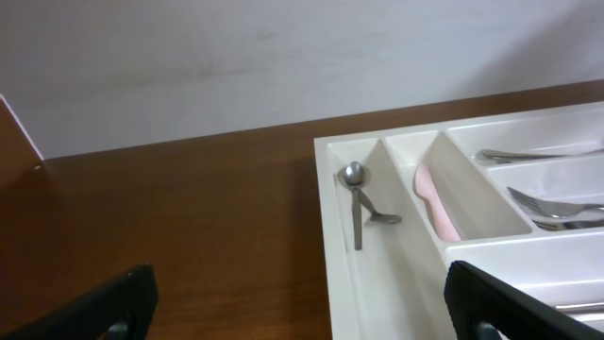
Side offset from my fingertips to the tray at <330, 217>?
2.8 centimetres to the right.
Side offset from my fingertips to the small spoons at <358, 202>?
7.0 centimetres to the right.
What's the approach distance from the fingertips to the tray at <330, 217>?
18.2 centimetres in the pointing direction.
